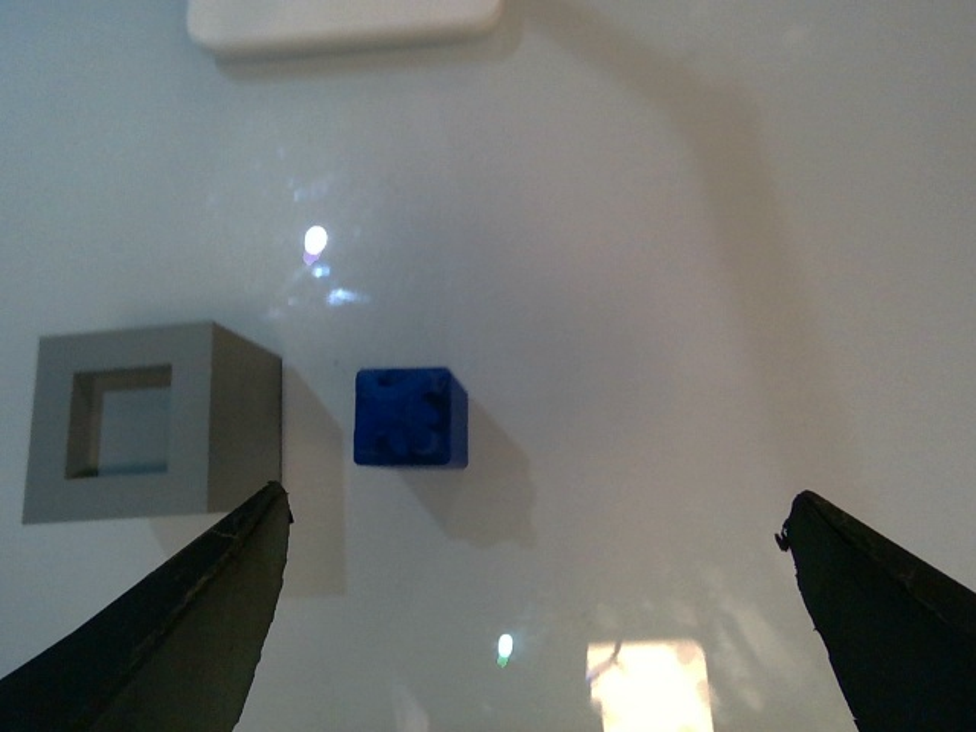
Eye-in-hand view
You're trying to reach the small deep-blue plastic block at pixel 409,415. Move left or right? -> left
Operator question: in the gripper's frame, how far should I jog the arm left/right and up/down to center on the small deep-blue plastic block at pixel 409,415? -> Left 0.045 metres, down 0.086 metres
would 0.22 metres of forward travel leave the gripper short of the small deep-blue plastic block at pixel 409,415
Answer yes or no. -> No
